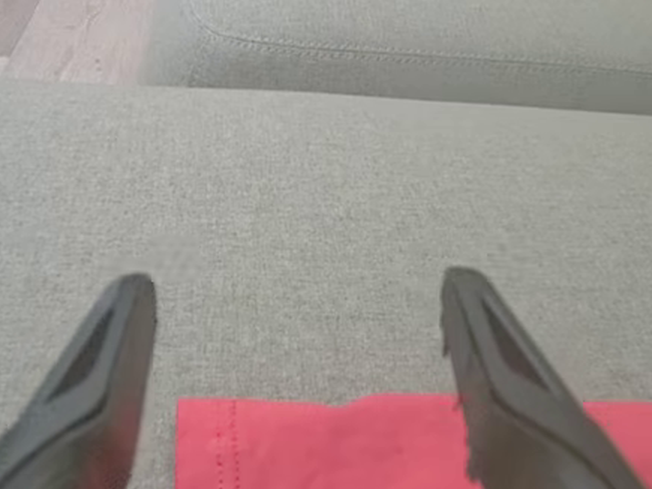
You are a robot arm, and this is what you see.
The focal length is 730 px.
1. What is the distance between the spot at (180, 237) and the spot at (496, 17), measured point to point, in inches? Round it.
Estimated: 17 in.
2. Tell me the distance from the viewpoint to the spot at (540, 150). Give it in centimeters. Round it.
41 cm.
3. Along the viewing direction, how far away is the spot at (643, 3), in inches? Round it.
The spot at (643, 3) sits about 29 in away.
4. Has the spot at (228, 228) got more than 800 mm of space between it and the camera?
No
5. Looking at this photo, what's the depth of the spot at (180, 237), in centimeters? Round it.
It's about 30 cm away.
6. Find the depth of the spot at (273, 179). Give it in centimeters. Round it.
35 cm from the camera.
